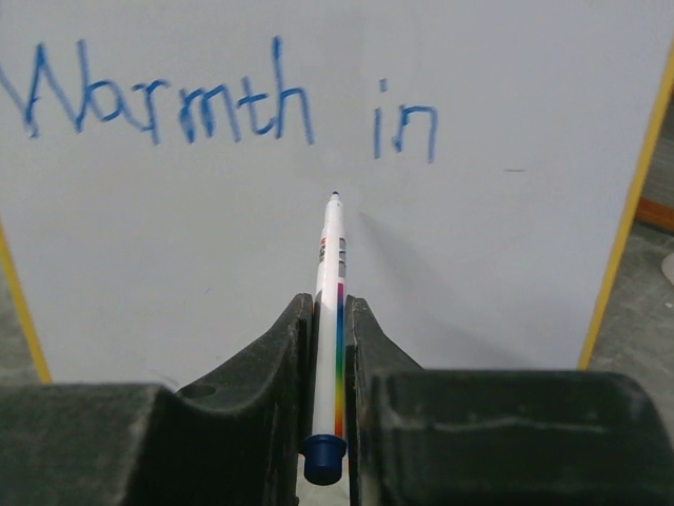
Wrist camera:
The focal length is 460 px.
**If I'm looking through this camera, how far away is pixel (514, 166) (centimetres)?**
I'd say 23.1 centimetres.

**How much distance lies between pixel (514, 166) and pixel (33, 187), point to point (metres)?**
Estimated: 0.248 metres.

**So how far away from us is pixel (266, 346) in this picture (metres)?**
It's about 0.104 metres away.

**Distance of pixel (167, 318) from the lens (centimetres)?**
The camera is 27.2 centimetres from pixel (167, 318).

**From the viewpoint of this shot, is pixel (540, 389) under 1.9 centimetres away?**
no

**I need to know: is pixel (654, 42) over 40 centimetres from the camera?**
no

